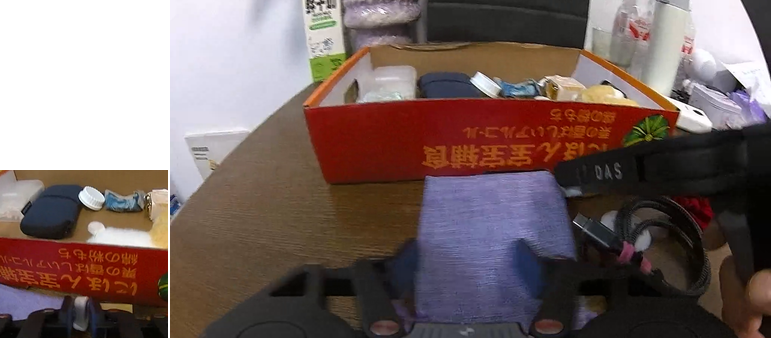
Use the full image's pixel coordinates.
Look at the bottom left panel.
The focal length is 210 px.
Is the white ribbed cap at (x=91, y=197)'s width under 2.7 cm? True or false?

false

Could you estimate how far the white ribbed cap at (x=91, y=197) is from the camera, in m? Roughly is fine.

0.31

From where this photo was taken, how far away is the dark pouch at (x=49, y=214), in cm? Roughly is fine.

27

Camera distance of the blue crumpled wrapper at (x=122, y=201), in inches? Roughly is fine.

12

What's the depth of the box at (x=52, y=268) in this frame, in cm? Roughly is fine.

17

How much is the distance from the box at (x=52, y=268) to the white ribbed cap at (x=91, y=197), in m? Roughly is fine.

0.17

